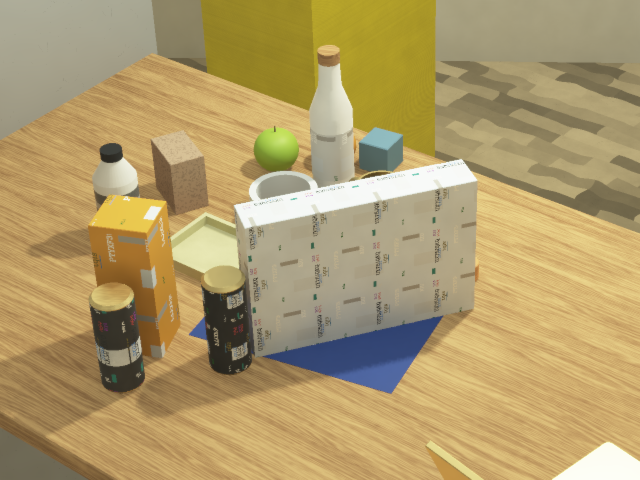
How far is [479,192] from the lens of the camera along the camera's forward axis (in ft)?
7.046

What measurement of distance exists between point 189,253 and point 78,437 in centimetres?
37.2

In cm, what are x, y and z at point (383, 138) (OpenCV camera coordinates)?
(9.2, -14.7, 218.7)

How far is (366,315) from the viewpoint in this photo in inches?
74.03

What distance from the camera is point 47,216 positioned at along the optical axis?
2140 millimetres

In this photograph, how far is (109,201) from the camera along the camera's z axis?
181.8 cm

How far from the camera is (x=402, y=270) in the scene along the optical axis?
6.094 ft

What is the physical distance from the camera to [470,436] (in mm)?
1736

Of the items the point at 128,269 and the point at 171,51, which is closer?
the point at 128,269

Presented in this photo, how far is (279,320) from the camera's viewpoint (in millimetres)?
1843

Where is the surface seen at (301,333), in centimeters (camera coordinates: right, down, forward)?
(-2.3, 11.6, 186.5)

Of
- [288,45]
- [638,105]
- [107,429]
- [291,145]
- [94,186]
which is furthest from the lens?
[638,105]

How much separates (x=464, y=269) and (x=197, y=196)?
0.440 metres

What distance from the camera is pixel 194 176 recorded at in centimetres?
210.8

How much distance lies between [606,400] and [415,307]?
10.61 inches

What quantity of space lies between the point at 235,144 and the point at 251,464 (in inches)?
27.39

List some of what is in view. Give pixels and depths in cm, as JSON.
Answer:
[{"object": "can", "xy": [226, 319], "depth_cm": 178.6}]

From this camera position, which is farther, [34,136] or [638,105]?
[638,105]
